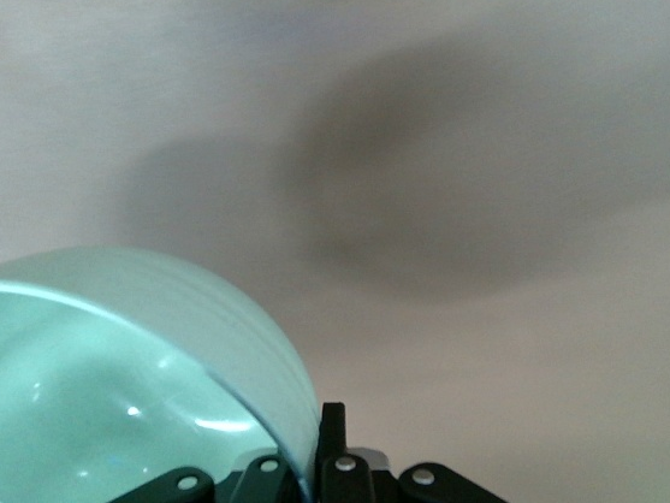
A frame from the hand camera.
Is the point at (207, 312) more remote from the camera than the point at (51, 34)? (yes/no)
No.
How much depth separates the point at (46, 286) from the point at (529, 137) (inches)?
4.3 inches.
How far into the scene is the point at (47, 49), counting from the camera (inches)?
9.1 inches.
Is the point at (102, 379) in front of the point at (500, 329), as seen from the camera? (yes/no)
Yes.
